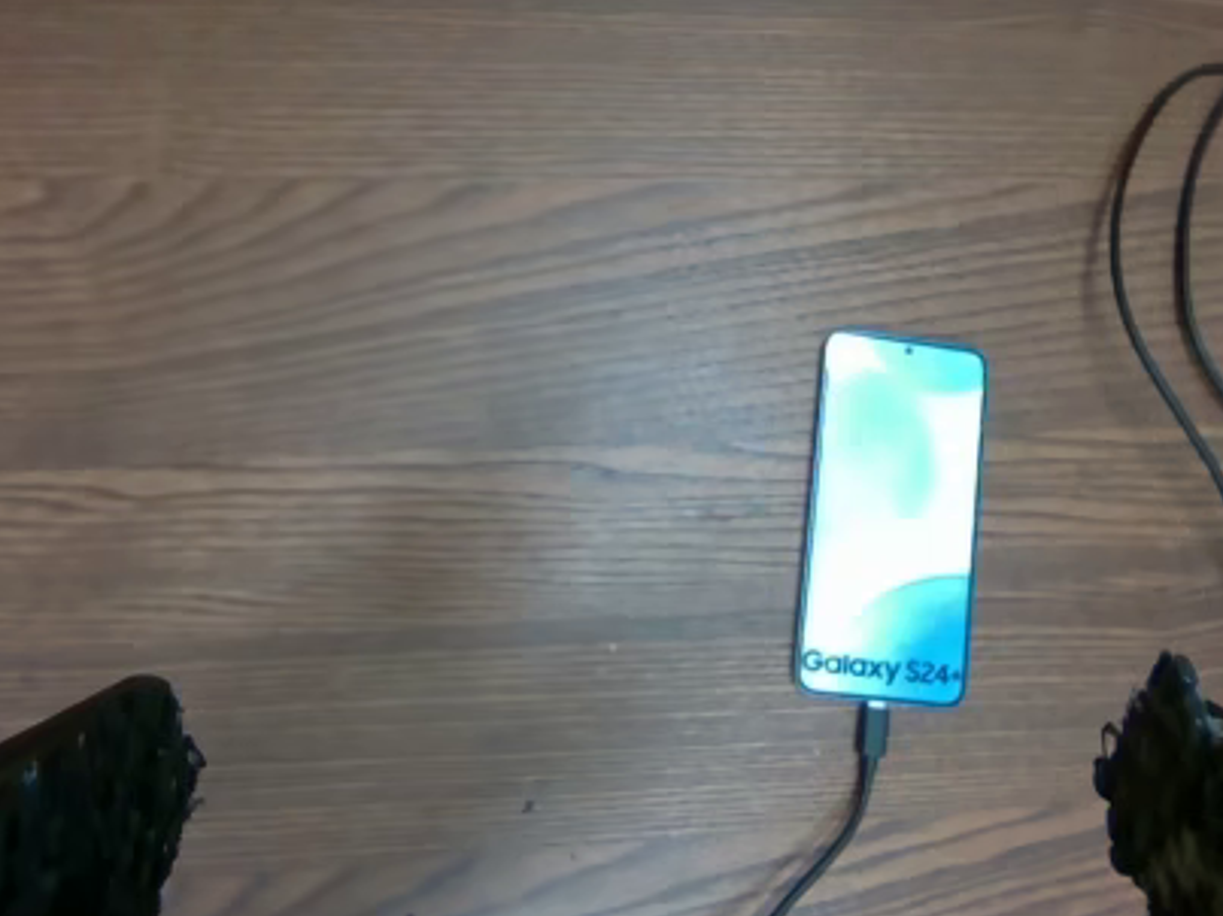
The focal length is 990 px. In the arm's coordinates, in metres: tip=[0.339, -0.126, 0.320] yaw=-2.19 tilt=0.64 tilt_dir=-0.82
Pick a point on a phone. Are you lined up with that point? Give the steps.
Phone: at (905, 386)
Where the gripper would land if it went straight down: (548, 595)
Error right in the picture: about 0.155 m
Error up in the picture: about 0.092 m
Picture right, in the arm's axes = (cos(yaw), sin(yaw)) = (cos(-2.19), sin(-2.19)) = (-0.580, -0.814)
Picture up, in the arm's axes = (-sin(yaw), cos(yaw)) = (0.814, -0.580)
Move = error right * picture right + error up * picture up = 0.155 * (-0.580, -0.814) + 0.092 * (0.814, -0.580) = (-0.015, -0.180) m
Target = tip + move = (0.339, -0.126) + (-0.015, -0.180) = (0.324, -0.306) m
Length of the move = sqrt((-0.015)^2 + (-0.180)^2) = 0.181 m
Lined up (within 0.02 m)? 0.181 >= 0.02, so no
